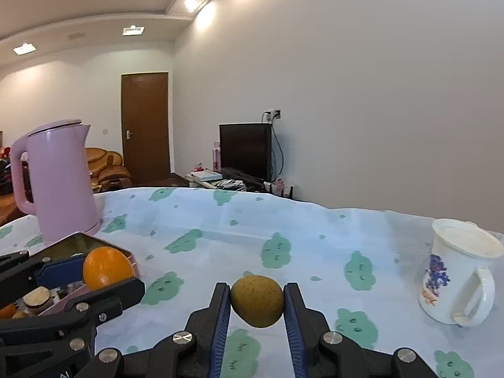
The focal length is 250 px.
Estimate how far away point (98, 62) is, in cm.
292.1
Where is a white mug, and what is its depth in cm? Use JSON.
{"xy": [457, 293], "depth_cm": 18.6}
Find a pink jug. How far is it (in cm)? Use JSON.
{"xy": [64, 205], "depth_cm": 35.1}
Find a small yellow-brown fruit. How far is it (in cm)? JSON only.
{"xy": [257, 297], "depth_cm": 11.0}
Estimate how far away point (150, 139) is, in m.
3.961
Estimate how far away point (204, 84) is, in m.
2.710
